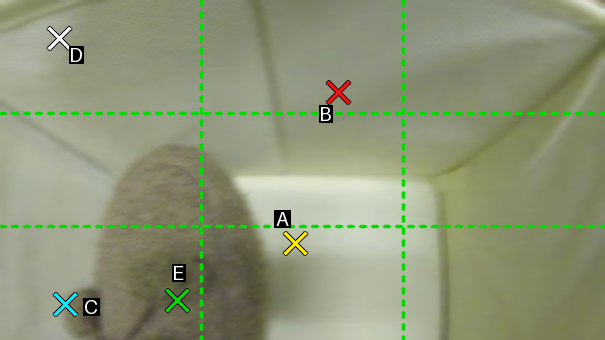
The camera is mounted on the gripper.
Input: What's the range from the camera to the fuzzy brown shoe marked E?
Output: 11.2 centimetres
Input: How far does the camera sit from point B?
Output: 12.2 centimetres
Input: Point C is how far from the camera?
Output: 12.7 centimetres
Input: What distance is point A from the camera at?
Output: 18.5 centimetres
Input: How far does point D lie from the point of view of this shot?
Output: 7.8 centimetres
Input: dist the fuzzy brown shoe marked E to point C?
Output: 6.9 centimetres
